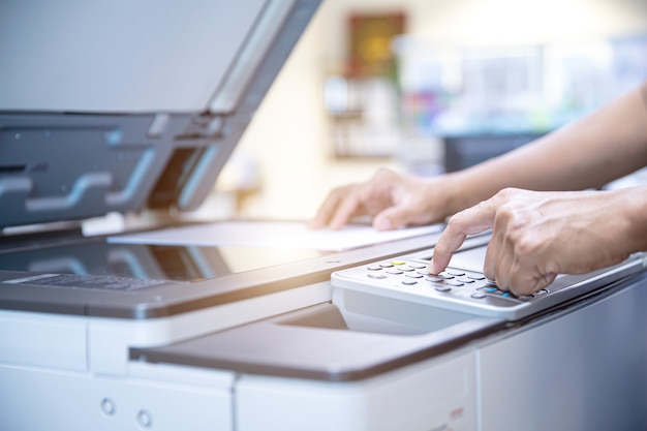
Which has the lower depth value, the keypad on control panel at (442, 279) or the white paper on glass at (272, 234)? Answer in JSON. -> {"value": "keypad on control panel"}
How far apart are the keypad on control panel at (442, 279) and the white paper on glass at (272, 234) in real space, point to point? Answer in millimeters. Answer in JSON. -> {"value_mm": 292}
